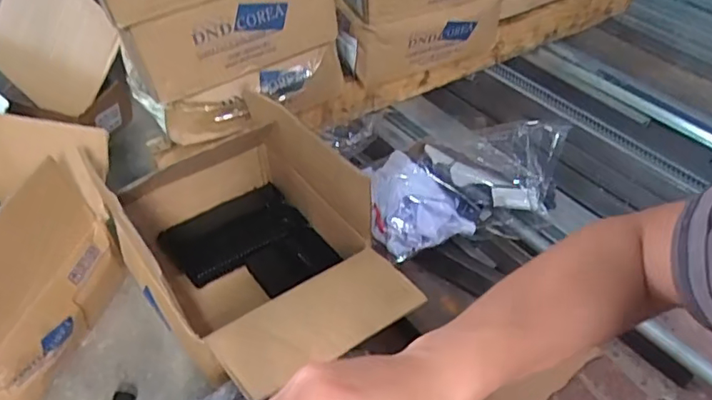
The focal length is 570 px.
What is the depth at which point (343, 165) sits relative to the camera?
0.766 meters

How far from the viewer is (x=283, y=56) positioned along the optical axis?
35.39 inches

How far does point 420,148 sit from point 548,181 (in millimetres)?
220

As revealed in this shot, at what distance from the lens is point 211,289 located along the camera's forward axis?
36.03 inches

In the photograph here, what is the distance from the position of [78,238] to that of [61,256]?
46mm

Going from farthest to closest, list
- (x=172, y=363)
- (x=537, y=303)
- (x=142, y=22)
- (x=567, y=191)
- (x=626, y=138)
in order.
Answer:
(x=626, y=138)
(x=567, y=191)
(x=172, y=363)
(x=142, y=22)
(x=537, y=303)

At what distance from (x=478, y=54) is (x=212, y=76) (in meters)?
0.601

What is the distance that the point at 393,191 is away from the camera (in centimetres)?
92.5

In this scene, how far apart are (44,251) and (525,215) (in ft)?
2.380

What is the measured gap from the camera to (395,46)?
1.018 metres

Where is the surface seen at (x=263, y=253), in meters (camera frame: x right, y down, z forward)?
(-0.154, 0.089, 0.946)

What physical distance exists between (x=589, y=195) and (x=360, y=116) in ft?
1.503

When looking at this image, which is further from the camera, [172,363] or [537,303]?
[172,363]

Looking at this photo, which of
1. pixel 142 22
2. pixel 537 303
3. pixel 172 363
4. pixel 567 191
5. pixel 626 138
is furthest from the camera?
pixel 626 138

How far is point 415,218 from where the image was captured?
0.903 meters

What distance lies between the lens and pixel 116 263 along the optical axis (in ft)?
3.003

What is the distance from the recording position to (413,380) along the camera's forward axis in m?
0.326

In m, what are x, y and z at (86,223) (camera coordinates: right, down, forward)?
(-0.402, 0.036, 0.850)

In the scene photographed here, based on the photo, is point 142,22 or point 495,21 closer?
point 142,22

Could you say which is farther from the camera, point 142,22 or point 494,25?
point 494,25

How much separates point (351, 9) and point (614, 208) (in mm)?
590

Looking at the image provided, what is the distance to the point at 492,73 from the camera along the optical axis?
126.7 centimetres

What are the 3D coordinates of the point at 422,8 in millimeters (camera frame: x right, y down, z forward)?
(116, -334, 987)
